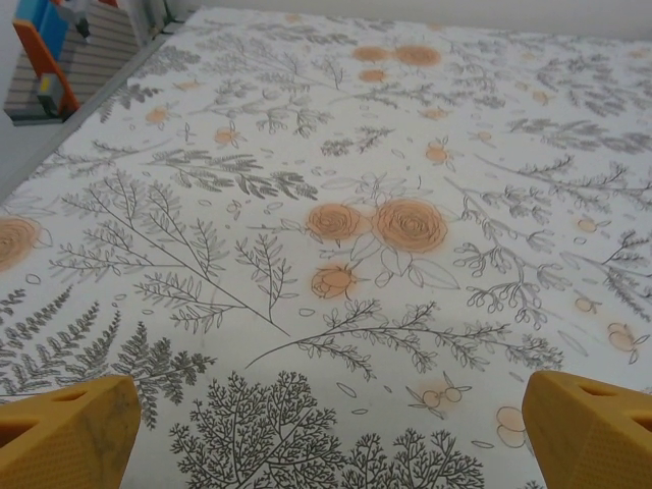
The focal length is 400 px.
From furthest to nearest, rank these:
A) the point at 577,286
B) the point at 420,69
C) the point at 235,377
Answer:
the point at 420,69
the point at 577,286
the point at 235,377

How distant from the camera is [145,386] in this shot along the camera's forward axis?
160mm

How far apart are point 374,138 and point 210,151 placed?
10.8 cm

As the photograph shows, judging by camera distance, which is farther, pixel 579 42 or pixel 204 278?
pixel 579 42

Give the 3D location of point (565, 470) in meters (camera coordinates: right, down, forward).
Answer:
(0.049, 0.045, 0.079)

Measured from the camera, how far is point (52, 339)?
0.17 meters

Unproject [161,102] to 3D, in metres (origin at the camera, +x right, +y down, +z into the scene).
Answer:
(-0.120, -0.106, 0.298)

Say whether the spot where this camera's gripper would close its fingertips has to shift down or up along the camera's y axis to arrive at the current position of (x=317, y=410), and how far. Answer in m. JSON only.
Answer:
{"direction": "down", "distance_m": 0.029}

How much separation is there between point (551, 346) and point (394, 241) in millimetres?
85

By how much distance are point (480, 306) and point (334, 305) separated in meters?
0.07

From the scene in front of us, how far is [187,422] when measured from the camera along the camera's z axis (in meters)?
0.15

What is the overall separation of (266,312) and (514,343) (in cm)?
11.0

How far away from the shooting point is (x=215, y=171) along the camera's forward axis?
246 mm

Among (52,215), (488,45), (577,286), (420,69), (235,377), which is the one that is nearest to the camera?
(235,377)

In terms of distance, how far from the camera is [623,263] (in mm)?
201

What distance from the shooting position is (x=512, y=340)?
0.17 m

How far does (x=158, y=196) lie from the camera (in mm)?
232

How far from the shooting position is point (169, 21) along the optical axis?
1.460ft

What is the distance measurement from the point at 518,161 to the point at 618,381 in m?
0.14

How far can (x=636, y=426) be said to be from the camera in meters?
0.07

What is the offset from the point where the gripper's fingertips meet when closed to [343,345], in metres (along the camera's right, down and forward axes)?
(0.008, 0.008, 0.079)

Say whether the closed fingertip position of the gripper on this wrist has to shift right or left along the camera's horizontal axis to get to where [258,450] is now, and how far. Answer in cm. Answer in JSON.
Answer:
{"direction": "left", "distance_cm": 2.5}

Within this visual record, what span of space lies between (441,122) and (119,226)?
0.713 feet

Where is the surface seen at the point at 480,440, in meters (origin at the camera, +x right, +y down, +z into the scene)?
(0.059, 0.073, 0.147)

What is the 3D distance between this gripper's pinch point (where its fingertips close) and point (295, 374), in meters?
0.07

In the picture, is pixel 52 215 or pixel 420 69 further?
pixel 420 69

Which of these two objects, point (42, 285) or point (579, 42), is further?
point (579, 42)
